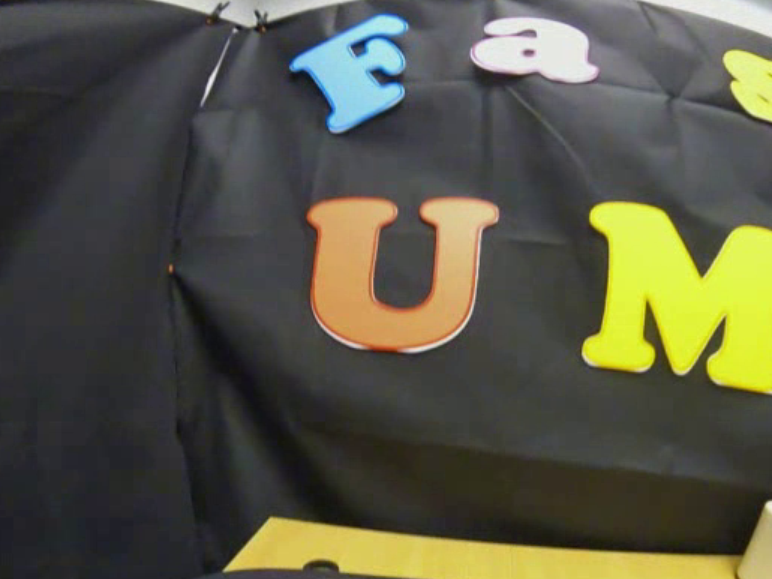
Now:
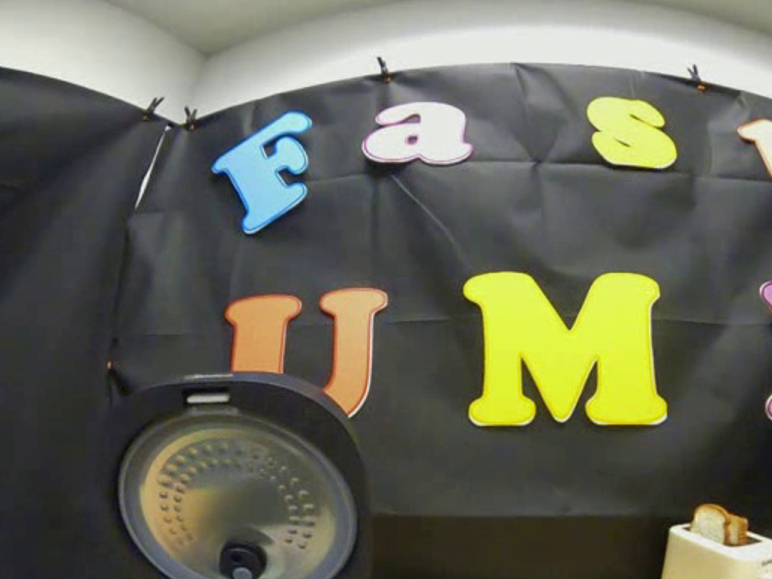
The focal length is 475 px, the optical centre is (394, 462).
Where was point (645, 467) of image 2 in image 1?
[756, 436]
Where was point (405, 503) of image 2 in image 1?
[499, 440]
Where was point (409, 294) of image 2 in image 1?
[525, 212]
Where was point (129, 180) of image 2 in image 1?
[192, 81]
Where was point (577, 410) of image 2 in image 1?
[698, 364]
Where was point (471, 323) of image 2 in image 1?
[594, 252]
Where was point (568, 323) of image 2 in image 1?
[701, 270]
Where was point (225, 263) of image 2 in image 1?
[307, 162]
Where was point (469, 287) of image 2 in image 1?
[596, 213]
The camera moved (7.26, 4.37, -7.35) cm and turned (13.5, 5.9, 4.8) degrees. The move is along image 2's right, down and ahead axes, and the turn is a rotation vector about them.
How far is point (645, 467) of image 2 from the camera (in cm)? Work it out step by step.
Same point in image 1: (756, 436)
Lens distortion: too large to triangulate
Estimated depth ≈ 69.1 cm
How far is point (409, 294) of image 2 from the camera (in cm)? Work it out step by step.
Same point in image 1: (525, 212)
Lens distortion: too large to triangulate
Estimated depth ≈ 75.7 cm
